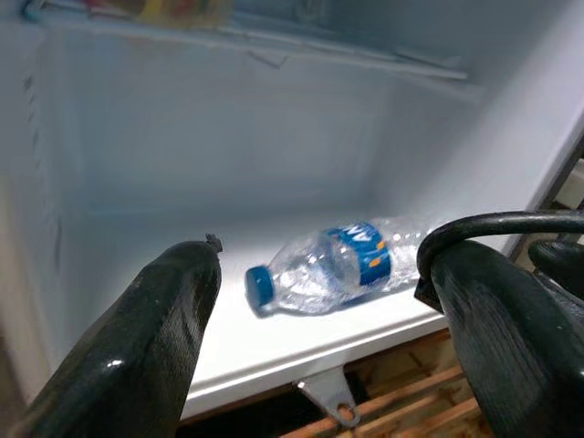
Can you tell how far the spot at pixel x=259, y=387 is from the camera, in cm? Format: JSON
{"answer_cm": 25.7}
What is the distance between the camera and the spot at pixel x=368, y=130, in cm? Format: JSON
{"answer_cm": 43.5}
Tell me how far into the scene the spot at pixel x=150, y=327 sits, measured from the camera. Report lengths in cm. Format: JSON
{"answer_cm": 6.2}
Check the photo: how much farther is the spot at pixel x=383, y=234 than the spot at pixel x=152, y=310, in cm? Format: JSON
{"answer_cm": 30.4}
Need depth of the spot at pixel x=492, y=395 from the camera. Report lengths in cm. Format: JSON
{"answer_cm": 7.2}
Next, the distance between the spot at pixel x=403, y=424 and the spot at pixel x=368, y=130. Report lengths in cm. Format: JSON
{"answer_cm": 30.2}
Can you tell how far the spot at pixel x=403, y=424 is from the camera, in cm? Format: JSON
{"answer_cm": 28.1}
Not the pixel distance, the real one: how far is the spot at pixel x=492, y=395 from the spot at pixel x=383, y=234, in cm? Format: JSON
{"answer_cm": 30.1}
